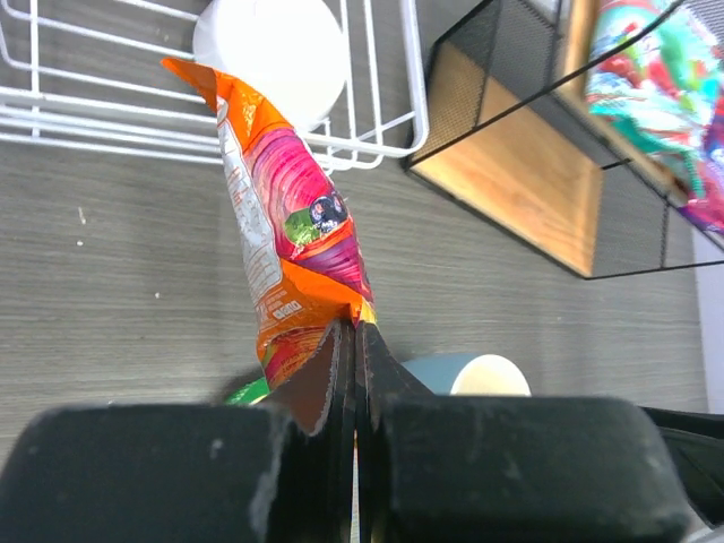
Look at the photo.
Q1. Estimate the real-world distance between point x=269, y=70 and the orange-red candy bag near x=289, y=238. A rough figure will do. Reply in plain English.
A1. I get 7 in.

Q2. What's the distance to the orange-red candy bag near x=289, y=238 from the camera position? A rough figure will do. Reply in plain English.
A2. About 6 in from the camera.

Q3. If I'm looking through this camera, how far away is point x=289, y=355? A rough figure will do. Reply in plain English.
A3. It's about 6 in away.

